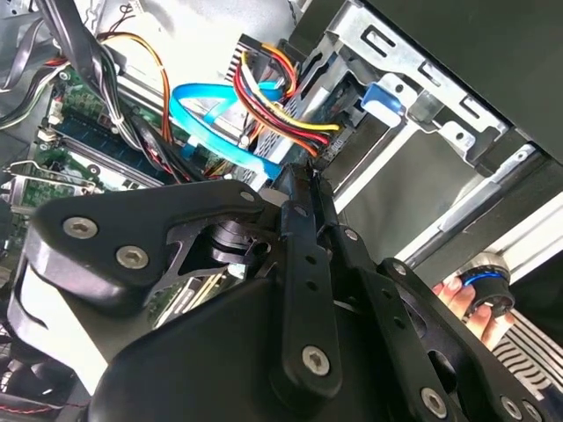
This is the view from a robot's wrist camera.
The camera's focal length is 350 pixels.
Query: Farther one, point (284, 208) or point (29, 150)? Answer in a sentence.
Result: Between point (284, 208) and point (29, 150), the one lying at greater depth is point (29, 150).
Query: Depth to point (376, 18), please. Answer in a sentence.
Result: The distance from the camera to point (376, 18) is 11.3 centimeters.
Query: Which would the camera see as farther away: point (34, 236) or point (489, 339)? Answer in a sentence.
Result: Measured from the camera, the farther of point (34, 236) and point (489, 339) is point (489, 339).
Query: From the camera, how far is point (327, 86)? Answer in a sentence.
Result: The camera sees point (327, 86) at a depth of 14.9 centimeters.
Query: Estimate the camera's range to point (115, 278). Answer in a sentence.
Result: The camera is separated from point (115, 278) by 6.4 centimeters.
